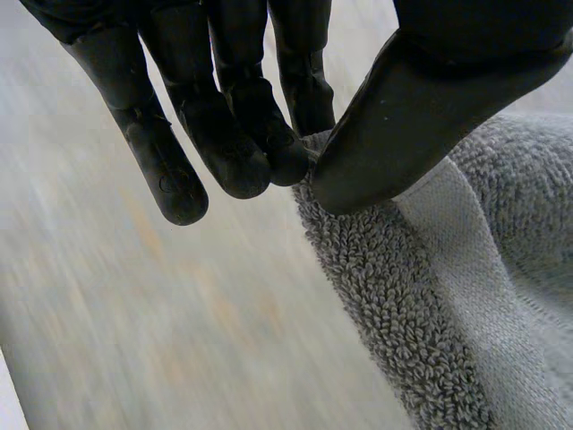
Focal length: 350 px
What depth does the camera see point x=141, y=304 at? -> Somewhere near 488 mm.
Estimate how far point x=23, y=318 lies from point x=21, y=237 in the physical scene. -> About 119 mm apart.
Does point x=28, y=365 lie beyond 200 mm of the camera? Answer yes or no. -> Yes
Give me the range from the camera to point x=23, y=318. -> Around 478 mm.
Tell me the distance from the viewpoint to point x=21, y=237. -> That's 514 mm.
How far is point x=138, y=245 from where the picture was taken? -> Its depth is about 515 mm.
What's the camera's distance to point x=330, y=288? -> Roughly 509 mm.
